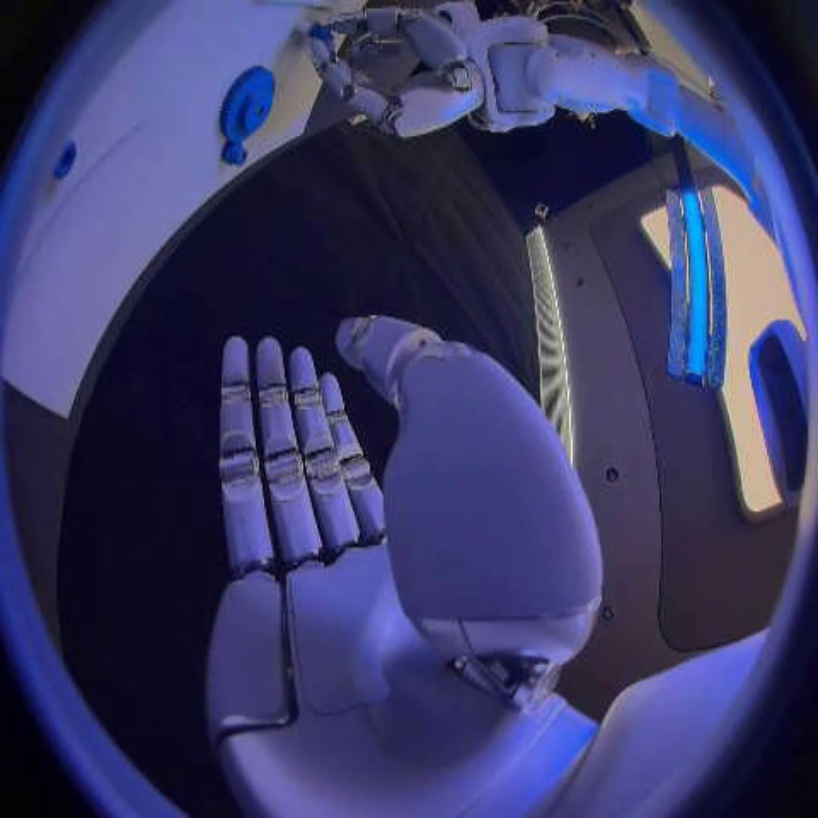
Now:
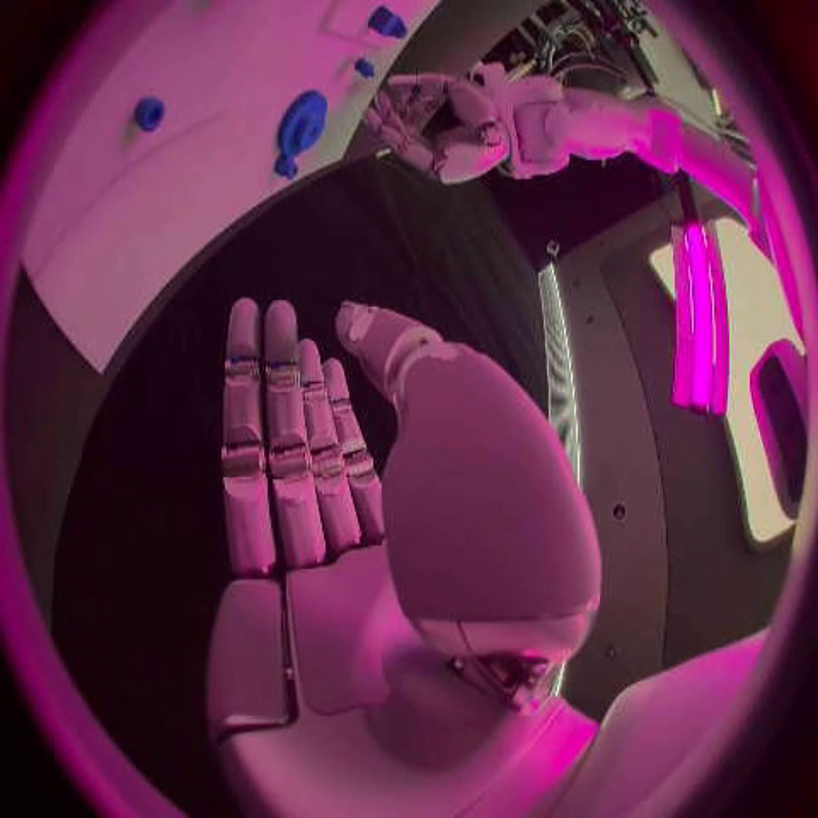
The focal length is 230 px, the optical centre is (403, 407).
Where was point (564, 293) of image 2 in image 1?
[553, 257]
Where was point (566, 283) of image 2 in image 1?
[555, 246]
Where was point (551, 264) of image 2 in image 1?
[539, 227]
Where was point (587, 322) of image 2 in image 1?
[576, 286]
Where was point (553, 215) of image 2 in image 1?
[540, 178]
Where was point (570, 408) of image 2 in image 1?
[561, 373]
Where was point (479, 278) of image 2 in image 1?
[465, 245]
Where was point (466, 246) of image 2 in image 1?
[449, 212]
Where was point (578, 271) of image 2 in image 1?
[567, 233]
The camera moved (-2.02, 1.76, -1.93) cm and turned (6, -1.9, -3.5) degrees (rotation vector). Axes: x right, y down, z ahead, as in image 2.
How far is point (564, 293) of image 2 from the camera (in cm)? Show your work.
Same point in image 1: (553, 257)
Lens distortion: too large to triangulate
Depth by eye ≈ 210.1 cm
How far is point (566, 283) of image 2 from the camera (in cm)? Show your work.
Same point in image 1: (555, 246)
Lens distortion: too large to triangulate
Depth by eye ≈ 209.7 cm
